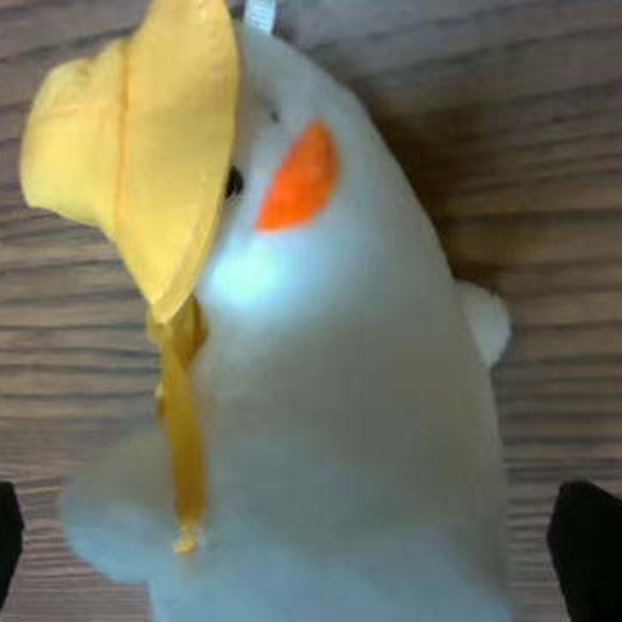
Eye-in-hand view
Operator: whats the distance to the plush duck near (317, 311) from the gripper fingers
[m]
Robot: 0.036 m
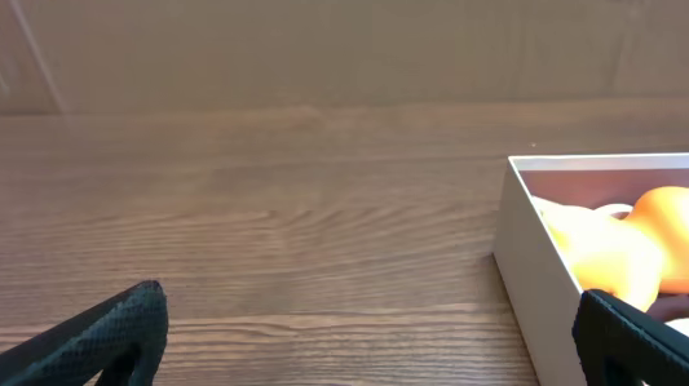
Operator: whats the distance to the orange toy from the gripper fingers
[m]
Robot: 0.243 m
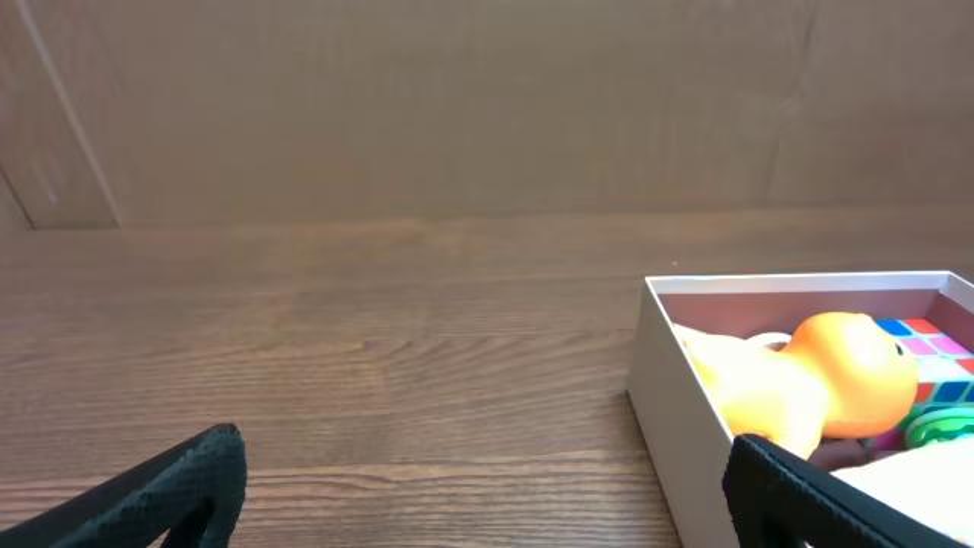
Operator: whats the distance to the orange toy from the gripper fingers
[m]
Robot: 0.241 m
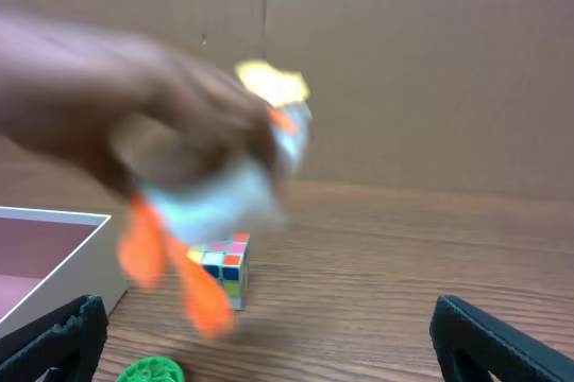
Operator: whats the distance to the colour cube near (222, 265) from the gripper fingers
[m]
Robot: 0.241 m
